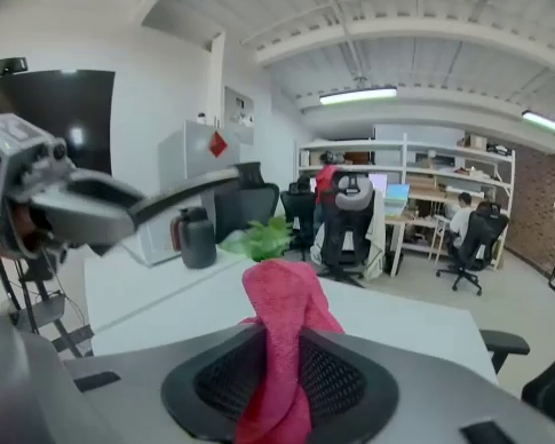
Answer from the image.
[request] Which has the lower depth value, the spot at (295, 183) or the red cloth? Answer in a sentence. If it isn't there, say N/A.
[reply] It looks like the red cloth is nearer.
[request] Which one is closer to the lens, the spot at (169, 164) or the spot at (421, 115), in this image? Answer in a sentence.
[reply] The spot at (169, 164) is in front.
